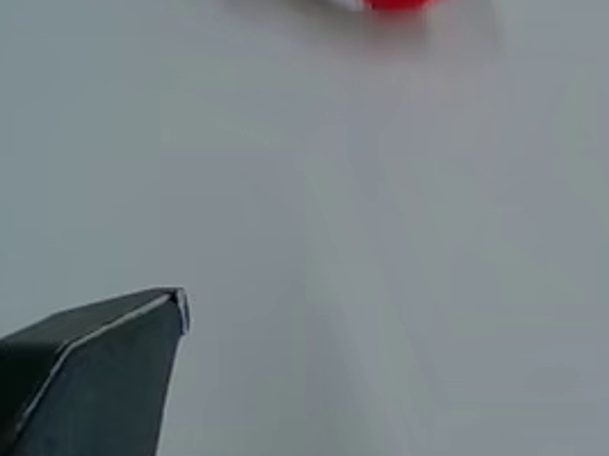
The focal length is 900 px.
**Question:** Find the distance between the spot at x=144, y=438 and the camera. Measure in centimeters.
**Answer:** It's 9.2 cm away.

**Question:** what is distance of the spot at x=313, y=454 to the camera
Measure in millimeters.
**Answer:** Estimated at 147 mm.

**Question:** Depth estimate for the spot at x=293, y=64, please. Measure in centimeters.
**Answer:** 20.5 cm or so.

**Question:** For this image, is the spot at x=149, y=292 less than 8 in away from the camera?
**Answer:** Yes

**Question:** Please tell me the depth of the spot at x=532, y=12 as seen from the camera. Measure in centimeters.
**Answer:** The depth is 24.8 cm.

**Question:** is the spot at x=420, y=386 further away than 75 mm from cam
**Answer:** Yes

